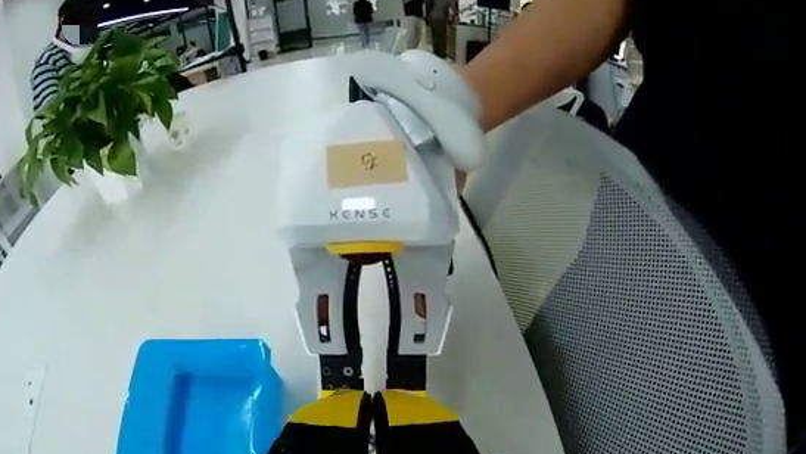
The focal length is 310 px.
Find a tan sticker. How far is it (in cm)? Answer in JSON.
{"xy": [372, 161], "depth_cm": 9.5}
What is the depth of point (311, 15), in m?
4.65
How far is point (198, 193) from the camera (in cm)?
46.5
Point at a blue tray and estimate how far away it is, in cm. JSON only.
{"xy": [202, 411], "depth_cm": 21.0}
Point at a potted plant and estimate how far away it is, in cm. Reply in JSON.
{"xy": [139, 87], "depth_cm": 36.9}
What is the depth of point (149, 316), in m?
0.29
